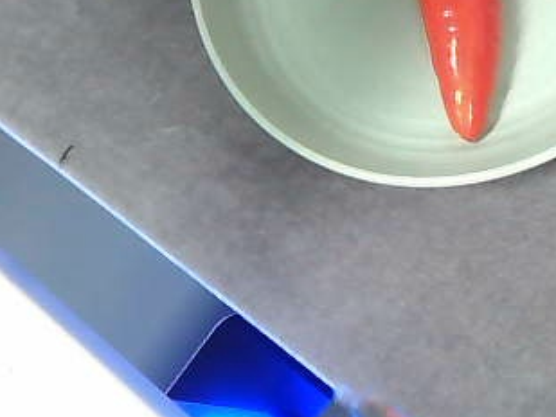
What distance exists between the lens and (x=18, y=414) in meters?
0.34

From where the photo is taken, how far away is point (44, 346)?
34.1 centimetres

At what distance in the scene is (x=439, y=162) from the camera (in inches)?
11.35

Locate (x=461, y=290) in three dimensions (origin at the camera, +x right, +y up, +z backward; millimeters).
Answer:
(67, -30, -290)

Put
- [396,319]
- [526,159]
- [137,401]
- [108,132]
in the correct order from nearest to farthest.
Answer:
[526,159]
[396,319]
[137,401]
[108,132]

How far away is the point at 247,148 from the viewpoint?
13.04 inches

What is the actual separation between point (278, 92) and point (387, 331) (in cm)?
10.2

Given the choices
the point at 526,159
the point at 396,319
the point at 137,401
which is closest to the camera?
the point at 526,159

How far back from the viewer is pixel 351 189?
0.31 m

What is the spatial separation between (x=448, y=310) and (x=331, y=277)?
0.154ft

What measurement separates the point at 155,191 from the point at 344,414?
233 millimetres

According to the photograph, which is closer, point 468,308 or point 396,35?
point 468,308

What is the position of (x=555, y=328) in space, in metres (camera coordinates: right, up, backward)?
(0.097, -0.042, -0.276)

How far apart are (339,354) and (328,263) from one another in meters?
0.04

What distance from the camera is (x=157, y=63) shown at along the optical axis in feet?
1.16

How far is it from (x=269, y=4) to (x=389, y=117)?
0.07 metres

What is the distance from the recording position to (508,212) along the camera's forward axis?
29.0 centimetres

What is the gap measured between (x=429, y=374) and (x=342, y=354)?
34mm

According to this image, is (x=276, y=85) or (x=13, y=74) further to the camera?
(x=13, y=74)

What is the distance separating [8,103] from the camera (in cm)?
37.4

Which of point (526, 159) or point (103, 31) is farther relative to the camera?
point (103, 31)

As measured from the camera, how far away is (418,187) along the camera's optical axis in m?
0.30

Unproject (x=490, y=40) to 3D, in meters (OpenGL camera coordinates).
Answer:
(0.076, 0.060, -0.288)
